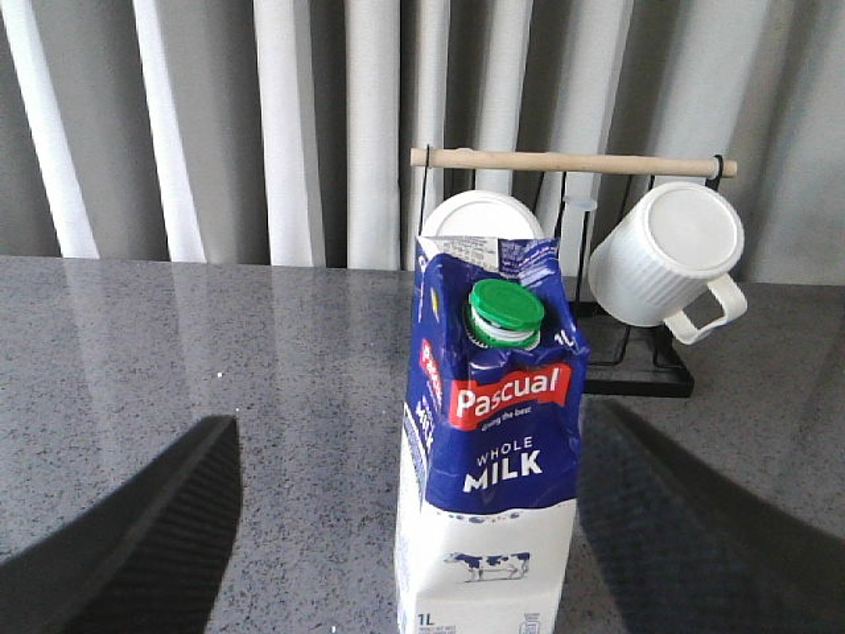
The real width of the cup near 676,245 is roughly 10 centimeters.
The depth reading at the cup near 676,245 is 44 centimeters.
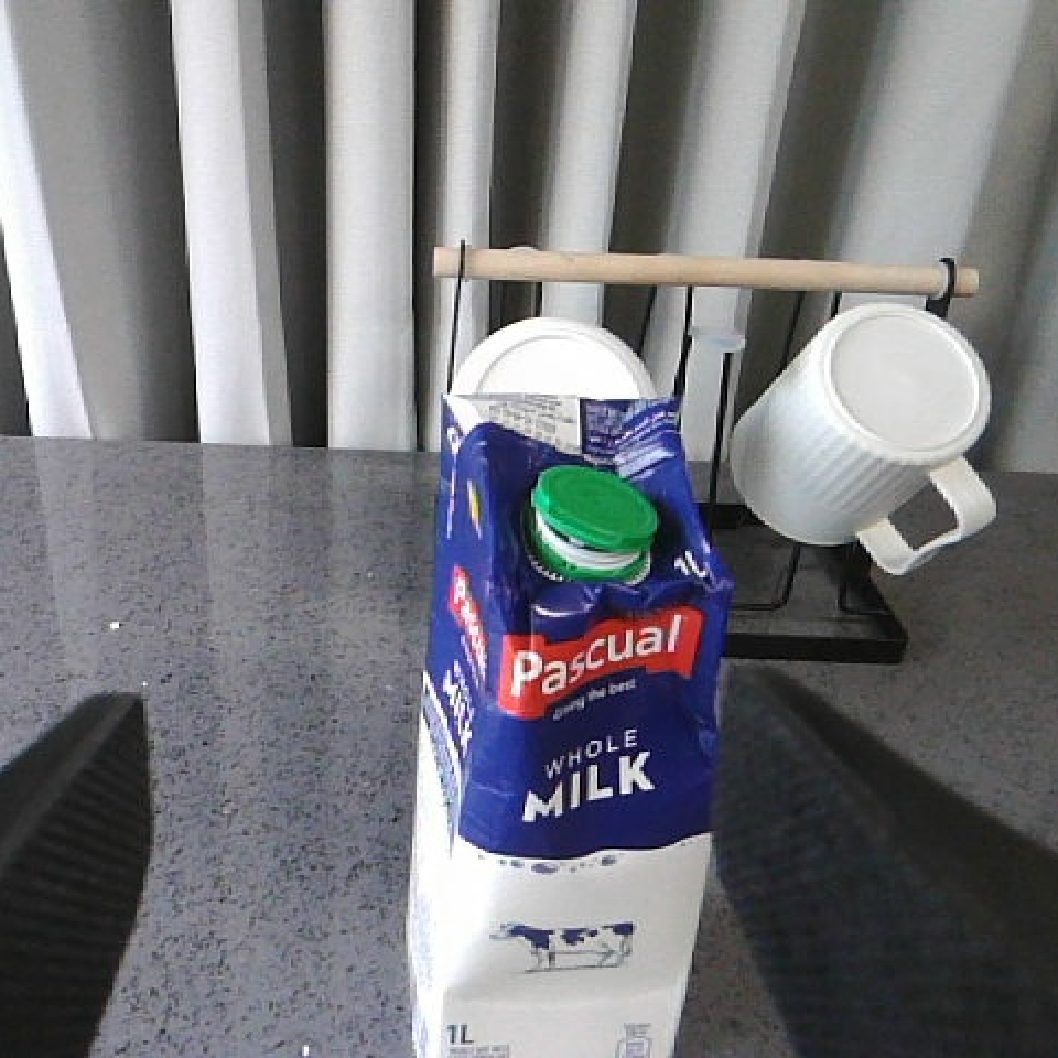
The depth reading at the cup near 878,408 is 44 centimeters.
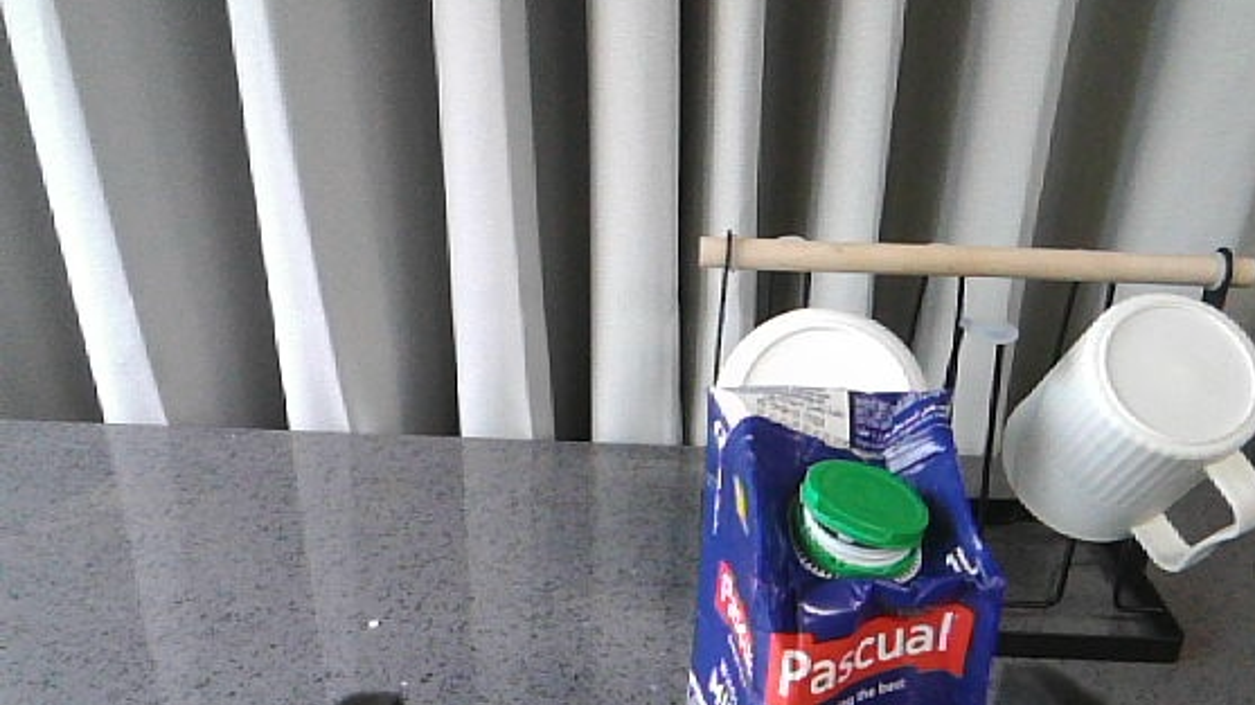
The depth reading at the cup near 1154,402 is 44 centimeters.
